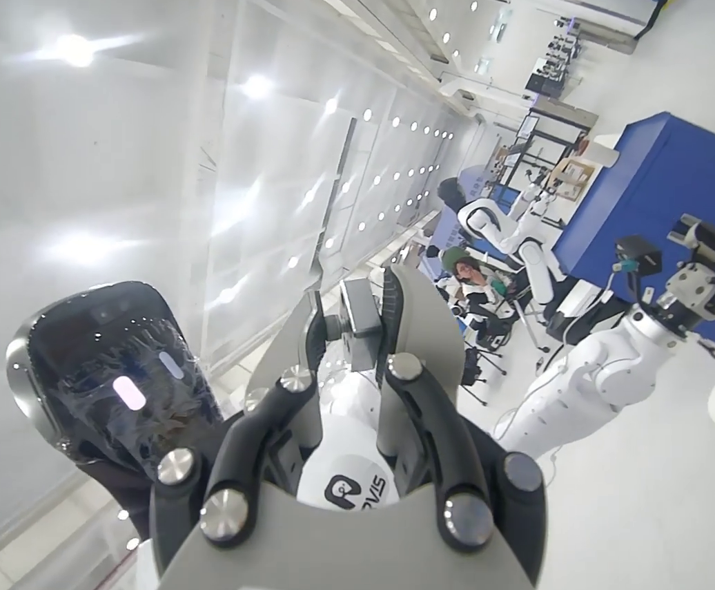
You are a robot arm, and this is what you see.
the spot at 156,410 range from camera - 0.33 m
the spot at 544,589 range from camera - 1.54 m
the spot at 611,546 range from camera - 1.38 m
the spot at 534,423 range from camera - 0.57 m
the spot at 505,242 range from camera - 2.26 m
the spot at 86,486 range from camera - 3.87 m
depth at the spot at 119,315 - 0.34 m
